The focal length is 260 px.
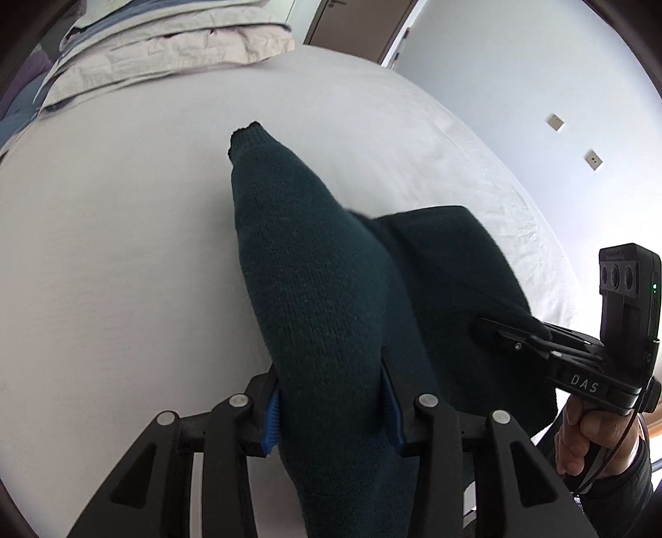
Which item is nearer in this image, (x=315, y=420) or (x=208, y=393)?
(x=315, y=420)

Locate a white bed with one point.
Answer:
[103,248]

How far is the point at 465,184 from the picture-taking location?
43.4 cm

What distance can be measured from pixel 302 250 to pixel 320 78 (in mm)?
675

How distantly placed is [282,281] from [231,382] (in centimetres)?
9.0

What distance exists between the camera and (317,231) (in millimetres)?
124

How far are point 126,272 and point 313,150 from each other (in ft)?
0.892

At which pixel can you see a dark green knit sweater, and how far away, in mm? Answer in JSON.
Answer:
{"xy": [314, 298], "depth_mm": 102}

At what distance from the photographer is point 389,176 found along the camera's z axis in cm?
34.0

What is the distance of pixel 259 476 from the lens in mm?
124

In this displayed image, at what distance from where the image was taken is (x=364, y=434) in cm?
8.5

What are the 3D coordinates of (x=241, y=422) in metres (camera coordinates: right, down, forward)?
(-0.028, 0.042, 0.067)

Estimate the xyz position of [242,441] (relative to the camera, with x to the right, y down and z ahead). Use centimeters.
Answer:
(-2.6, 4.5, 6.1)

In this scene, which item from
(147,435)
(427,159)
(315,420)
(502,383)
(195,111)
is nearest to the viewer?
(147,435)

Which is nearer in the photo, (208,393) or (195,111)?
(208,393)

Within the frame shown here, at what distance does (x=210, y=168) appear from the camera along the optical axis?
23.3 cm

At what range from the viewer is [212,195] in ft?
0.713

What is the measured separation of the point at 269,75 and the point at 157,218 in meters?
0.502

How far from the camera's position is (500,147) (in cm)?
115.3
